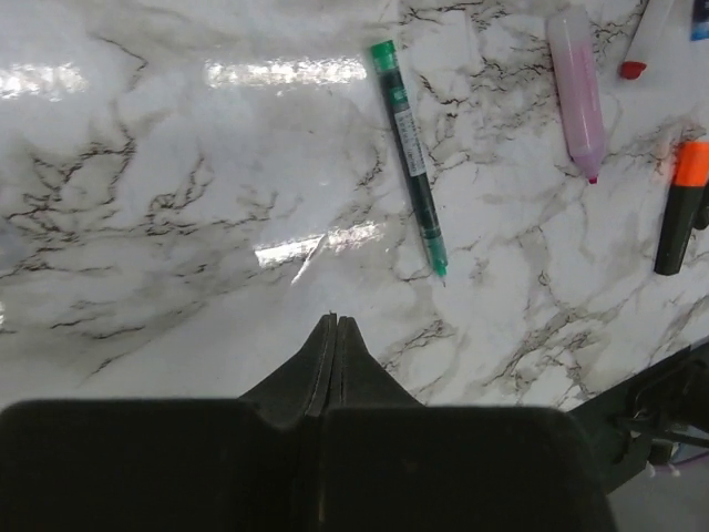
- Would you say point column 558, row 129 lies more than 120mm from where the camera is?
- yes
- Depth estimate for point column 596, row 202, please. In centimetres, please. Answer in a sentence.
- The estimated depth of point column 596, row 202 from the camera is 29.3cm.
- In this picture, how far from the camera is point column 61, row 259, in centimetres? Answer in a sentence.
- The range from the camera to point column 61, row 259 is 14.8cm.
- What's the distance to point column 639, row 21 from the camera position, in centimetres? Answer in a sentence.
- The camera is separated from point column 639, row 21 by 26.8cm.
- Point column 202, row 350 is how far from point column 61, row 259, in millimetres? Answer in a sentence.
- Measured point to point, point column 61, row 259 and point column 202, row 350 are 62mm apart.
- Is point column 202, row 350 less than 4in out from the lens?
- no
